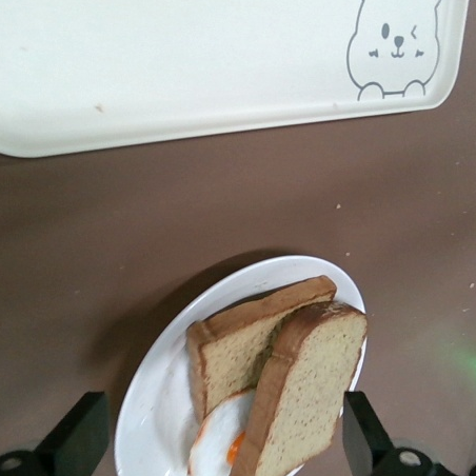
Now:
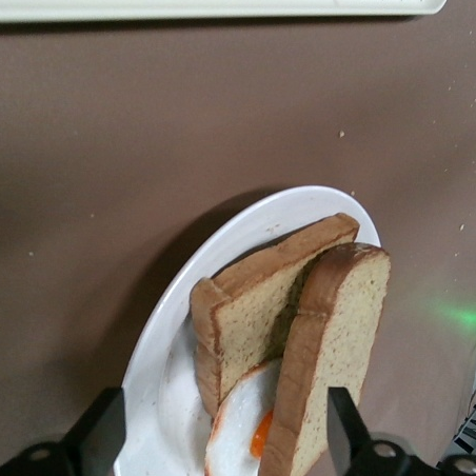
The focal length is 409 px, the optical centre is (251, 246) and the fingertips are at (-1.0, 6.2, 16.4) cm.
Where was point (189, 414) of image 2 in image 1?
[182, 421]
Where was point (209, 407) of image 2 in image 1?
[198, 418]
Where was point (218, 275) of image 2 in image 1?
[210, 318]
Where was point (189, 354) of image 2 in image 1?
[185, 374]
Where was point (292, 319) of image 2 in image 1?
[268, 359]
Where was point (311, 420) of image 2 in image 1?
[275, 442]
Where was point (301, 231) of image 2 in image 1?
[286, 288]
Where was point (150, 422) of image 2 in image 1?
[147, 423]
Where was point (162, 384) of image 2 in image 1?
[161, 395]
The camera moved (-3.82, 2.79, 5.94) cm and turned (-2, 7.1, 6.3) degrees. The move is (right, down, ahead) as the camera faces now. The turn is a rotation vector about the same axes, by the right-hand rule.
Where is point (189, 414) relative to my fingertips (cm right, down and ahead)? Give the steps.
In image 1: (182, 421)
Lens distortion: small
Without the rotation = (182, 421) rotated by (2, -7.1, -6.3) degrees = (149, 418)
Disparity in x = 149 - 189 = -40 px
Pixels from centre = 149 - 251 = -102 px
Depth = (focal length * move right - pixels from centre * move ahead) / disparity = (409 * (-3.82) - (-102) * 5.94) / (-40) = (-1562.38 - (-605.88)) / (-40) = -956.5 / (-40) = 23.9 cm
Right of the camera = (x - centre x) * depth / focal length = (189 - 251) * 23.9 / 409 = -3.6 cm
Down from the camera = (y - centre y) * depth / focal length = (414 - 246) * 23.9 / 409 = 9.8 cm
Offset = (right, down, depth) - fingertips = (-3.6, 9.8, 23.9) - (-1.0, 6.2, 16.4) = (-2.6, 3.6, 7.5) cm
Is that point where the fingertips would close? no
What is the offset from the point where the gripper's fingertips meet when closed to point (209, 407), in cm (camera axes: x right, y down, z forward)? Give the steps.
In image 1: (198, 418)
Lens distortion: small
Without the rotation = (198, 418) rotated by (2, -7.1, -6.3) degrees = (165, 412)
Disparity in x = 165 - 209 = -44 px
Pixels from centre = 165 - 251 = -86 px
Depth = (focal length * move right - pixels from centre * move ahead) / disparity = (409 * (-3.82) - (-86) * 5.94) / (-44) = (-1562.38 - (-510.84)) / (-44) = -1051.54 / (-44) = 23.9 cm
Right of the camera = (x - centre x) * depth / focal length = (209 - 251) * 23.9 / 409 = -2.5 cm
Down from the camera = (y - centre y) * depth / focal length = (407 - 246) * 23.9 / 409 = 9.4 cm
Offset = (right, down, depth) - fingertips = (-2.5, 9.4, 23.9) - (-1.0, 6.2, 16.4) = (-1.5, 3.2, 7.5) cm
Is that point where the fingertips would close? no
